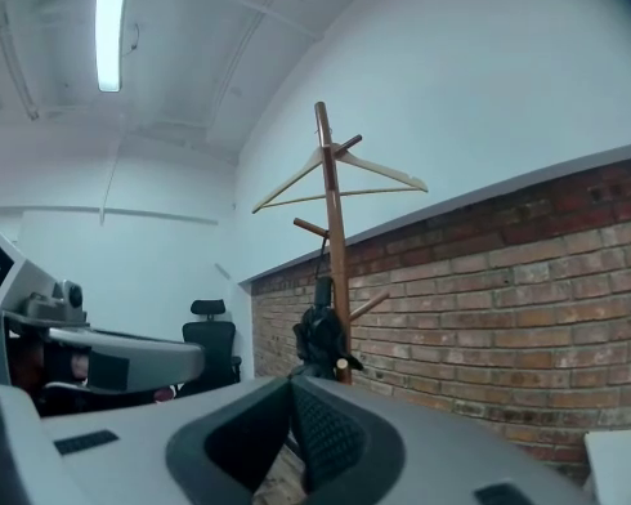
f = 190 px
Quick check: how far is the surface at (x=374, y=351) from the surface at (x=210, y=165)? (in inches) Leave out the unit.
101.0
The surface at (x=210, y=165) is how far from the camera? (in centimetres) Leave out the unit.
214.5
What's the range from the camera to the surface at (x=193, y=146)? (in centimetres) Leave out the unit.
207.7
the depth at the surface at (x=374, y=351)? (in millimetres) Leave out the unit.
762
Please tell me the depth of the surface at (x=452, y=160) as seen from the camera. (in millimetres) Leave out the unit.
492
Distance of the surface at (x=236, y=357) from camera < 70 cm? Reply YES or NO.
NO
